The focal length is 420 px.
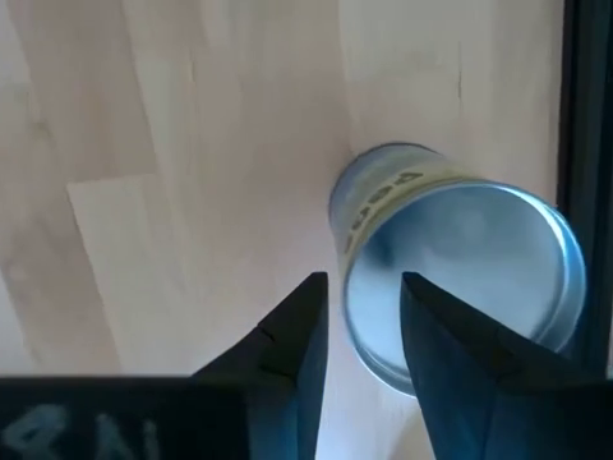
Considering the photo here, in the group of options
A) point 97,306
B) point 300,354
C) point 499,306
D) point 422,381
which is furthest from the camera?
point 97,306

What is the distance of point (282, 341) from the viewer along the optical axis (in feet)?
0.225

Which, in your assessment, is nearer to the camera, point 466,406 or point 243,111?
point 466,406

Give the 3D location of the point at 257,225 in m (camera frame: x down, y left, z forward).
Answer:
(-0.002, 0.024, 0.207)

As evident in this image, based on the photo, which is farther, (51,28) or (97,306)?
(97,306)

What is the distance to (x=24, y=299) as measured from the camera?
0.221 meters

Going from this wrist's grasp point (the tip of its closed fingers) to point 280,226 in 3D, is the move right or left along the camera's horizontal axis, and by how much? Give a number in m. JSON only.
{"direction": "left", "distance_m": 0.026}

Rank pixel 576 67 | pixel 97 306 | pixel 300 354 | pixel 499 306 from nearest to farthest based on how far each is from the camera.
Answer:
1. pixel 300 354
2. pixel 499 306
3. pixel 576 67
4. pixel 97 306

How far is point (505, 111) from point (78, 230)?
0.707ft

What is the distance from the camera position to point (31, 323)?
22.5 centimetres

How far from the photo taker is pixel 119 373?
233 mm

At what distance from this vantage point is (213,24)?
0.596 ft

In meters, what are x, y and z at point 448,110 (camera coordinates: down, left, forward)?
(-0.056, -0.066, 0.190)

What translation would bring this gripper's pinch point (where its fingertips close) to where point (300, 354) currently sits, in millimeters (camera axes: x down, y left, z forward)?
(2, 14, -43)

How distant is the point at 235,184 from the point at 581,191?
0.542 ft

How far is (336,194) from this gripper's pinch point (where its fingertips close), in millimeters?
89

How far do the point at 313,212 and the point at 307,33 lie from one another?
8.2cm

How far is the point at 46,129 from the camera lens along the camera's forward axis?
196mm

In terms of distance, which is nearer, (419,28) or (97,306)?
(419,28)

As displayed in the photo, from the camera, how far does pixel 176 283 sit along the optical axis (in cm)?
21.7

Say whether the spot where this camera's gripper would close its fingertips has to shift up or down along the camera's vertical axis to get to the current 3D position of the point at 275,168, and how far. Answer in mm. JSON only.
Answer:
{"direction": "up", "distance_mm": 48}

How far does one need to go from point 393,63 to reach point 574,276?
117mm

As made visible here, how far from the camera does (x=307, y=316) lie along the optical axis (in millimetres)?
79

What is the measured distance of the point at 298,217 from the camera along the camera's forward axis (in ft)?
0.675

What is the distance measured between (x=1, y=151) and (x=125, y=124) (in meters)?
0.062

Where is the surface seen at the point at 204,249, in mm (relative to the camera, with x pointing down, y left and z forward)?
(10, 51, 211)

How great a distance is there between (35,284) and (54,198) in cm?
4.9
